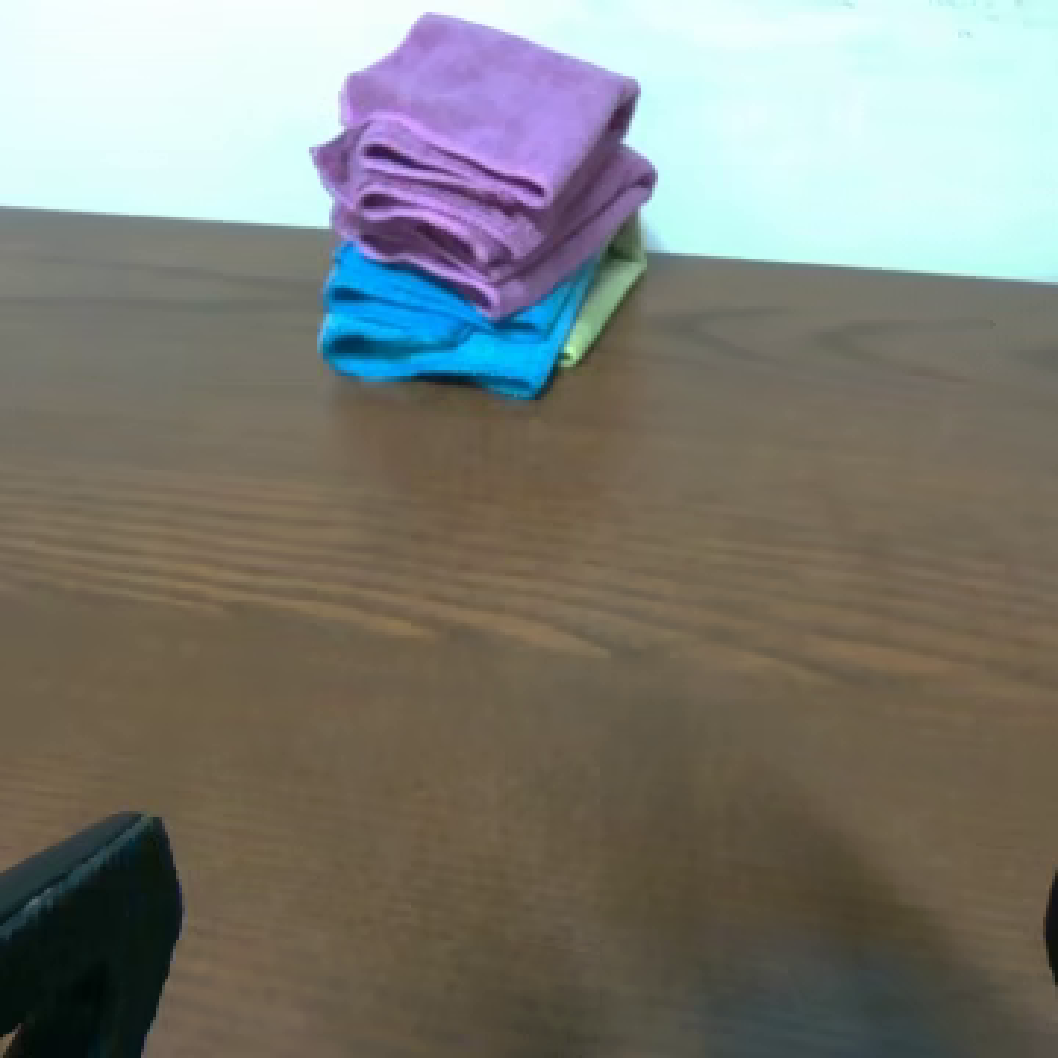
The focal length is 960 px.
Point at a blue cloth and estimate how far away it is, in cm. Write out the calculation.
Position in the image: (407, 333)
Edge pixels: (328, 315), (569, 329)
Size in the image = sqrt((569 - 328)**2 + (329 - 315)**2) = 241 px
Real size ~ 11.5 cm
Depth = focal length * real size / size in the image = 960 * 11.5 / 241 = 45.8 cm
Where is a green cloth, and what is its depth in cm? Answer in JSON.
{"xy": [583, 339], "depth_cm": 49.2}
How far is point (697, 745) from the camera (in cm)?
30.2
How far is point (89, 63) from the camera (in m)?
0.589
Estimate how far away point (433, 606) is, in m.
0.347
